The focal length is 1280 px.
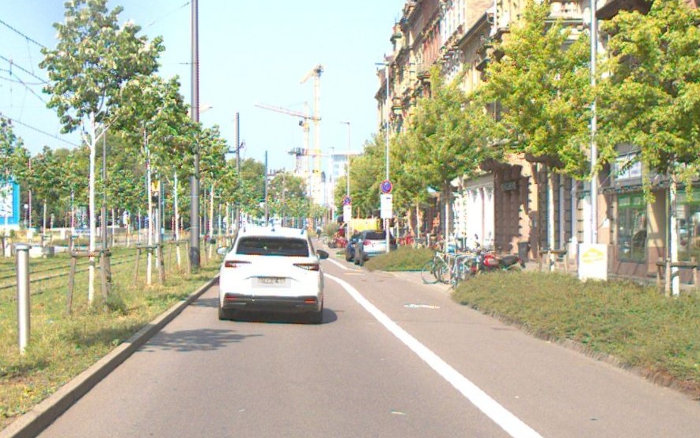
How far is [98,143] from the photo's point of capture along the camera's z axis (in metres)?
21.6

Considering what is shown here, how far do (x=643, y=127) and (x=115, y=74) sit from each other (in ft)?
30.1

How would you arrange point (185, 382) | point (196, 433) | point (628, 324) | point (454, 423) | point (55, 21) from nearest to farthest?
point (196, 433) → point (454, 423) → point (185, 382) → point (628, 324) → point (55, 21)

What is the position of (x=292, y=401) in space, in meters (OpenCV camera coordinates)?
(-0.53, 1.59, 11.64)

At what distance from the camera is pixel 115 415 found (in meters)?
10.4

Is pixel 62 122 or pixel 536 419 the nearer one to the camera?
pixel 536 419

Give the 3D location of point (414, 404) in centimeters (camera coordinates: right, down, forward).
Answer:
(59, 161, 1170)

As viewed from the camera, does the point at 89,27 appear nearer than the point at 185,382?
No

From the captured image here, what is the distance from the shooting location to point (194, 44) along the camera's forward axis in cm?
4640

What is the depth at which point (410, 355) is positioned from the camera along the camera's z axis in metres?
16.3

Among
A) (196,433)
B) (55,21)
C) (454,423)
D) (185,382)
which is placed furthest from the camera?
(55,21)

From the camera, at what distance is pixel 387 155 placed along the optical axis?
7265cm

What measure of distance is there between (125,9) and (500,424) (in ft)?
44.4

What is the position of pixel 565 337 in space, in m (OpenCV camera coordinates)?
(3.27, 1.70, 19.48)

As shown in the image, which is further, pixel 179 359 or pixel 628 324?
pixel 628 324

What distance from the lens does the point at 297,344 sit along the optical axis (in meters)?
17.4

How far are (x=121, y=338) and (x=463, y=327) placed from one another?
7.62 m

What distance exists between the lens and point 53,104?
854 inches

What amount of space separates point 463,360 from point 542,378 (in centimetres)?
192

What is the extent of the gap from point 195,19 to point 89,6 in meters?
25.4

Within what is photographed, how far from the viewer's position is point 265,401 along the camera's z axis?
11491 millimetres

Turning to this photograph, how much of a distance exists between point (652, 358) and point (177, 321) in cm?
832

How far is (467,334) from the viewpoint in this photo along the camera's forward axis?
2009cm
